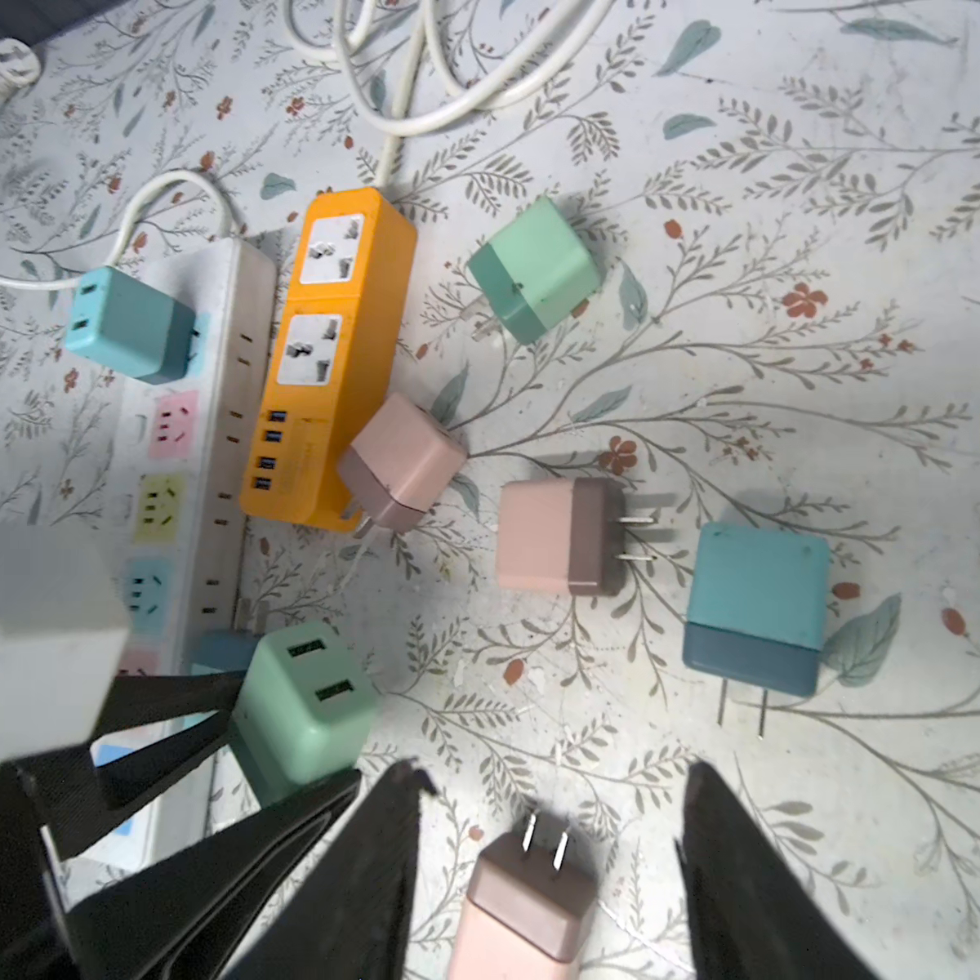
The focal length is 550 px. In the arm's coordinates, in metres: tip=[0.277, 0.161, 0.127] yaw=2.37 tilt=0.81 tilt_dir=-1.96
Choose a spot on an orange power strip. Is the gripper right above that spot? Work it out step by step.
Orange power strip: pixel (331, 362)
Going straight down, the gripper lands at: (675, 716)
Error right in the image ≈ -0.149 m
Error up in the image ≈ 0.144 m
Image right, in the arm's axes = (cos(yaw), sin(yaw)) = (cos(2.37), sin(2.37)) = (-0.717, 0.697)
Image up, in the arm's axes = (-sin(yaw), cos(yaw)) = (-0.697, -0.717)
Move = error right · image right + error up · image up = -0.149 · (-0.717, 0.697) + 0.144 · (-0.697, -0.717) = (0.006, -0.207) m
Target = tip + move = (0.277, 0.161) + (0.006, -0.207) = (0.283, -0.046) m
Length of the move = √(0.006² + (-0.207)²) = 0.207 m
Lined up (within 0.02 m)? 0.207 ≥ 0.02, so no
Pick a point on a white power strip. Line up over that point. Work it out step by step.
White power strip: pixel (173, 522)
Going straight down, the gripper lands at: (675, 716)
Error right in the image ≈ -0.244 m
Error up in the image ≈ 0.079 m
Image right, in the arm's axes = (cos(yaw), sin(yaw)) = (cos(2.37), sin(2.37)) = (-0.717, 0.697)
Image up, in the arm's axes = (-sin(yaw), cos(yaw)) = (-0.697, -0.717)
Move = error right · image right + error up · image up = -0.244 · (-0.717, 0.697) + 0.079 · (-0.697, -0.717) = (0.120, -0.227) m
Target = tip + move = (0.277, 0.161) + (0.120, -0.227) = (0.397, -0.066) m
Length of the move = √(0.120² + (-0.227)²) = 0.257 m
Lined up before moving (within 0.02 m)? 0.257 ≥ 0.02, so no
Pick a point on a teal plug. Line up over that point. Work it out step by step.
Teal plug: pixel (532, 270)
Going straight down, the gripper lands at: (675, 716)
Error right in the image ≈ -0.045 m
Error up in the image ≈ 0.165 m
Image right, in the arm's axes = (cos(yaw), sin(yaw)) = (cos(2.37), sin(2.37)) = (-0.717, 0.697)
Image up, in the arm's axes = (-sin(yaw), cos(yaw)) = (-0.697, -0.717)
Move = error right · image right + error up · image up = -0.045 · (-0.717, 0.697) + 0.165 · (-0.697, -0.717) = (-0.083, -0.150) m
Target = tip + move = (0.277, 0.161) + (-0.083, -0.150) = (0.194, 0.011) m
Length of the move = √((-0.083)² + (-0.150)²) = 0.171 m
Lined up before moving (within 0.02 m)? 0.171 ≥ 0.02, so no
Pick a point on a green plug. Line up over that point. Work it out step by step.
Green plug: pixel (304, 712)
Going straight down, the gripper lands at: (675, 716)
Error right in the image ≈ -0.096 m
Error up in the image ≈ 0.006 m
Image right, in the arm's axes = (cos(yaw), sin(yaw)) = (cos(2.37), sin(2.37)) = (-0.717, 0.697)
Image up, in the arm's axes = (-sin(yaw), cos(yaw)) = (-0.697, -0.717)
Move = error right · image right + error up · image up = -0.096 · (-0.717, 0.697) + 0.006 · (-0.697, -0.717) = (0.065, -0.071) m
Target = tip + move = (0.277, 0.161) + (0.065, -0.071) = (0.342, 0.090) m
Length of the move = √(0.065² + (-0.071)²) = 0.096 m
Lined up before moving (within 0.02 m)? 0.096 ≥ 0.02, so no
